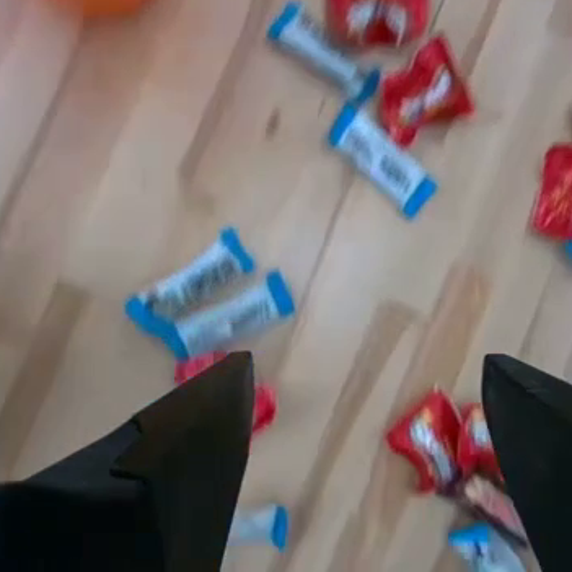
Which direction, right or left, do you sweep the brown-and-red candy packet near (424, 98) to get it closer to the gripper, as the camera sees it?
Left.
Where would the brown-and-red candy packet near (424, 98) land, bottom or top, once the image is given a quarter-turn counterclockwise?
Top.
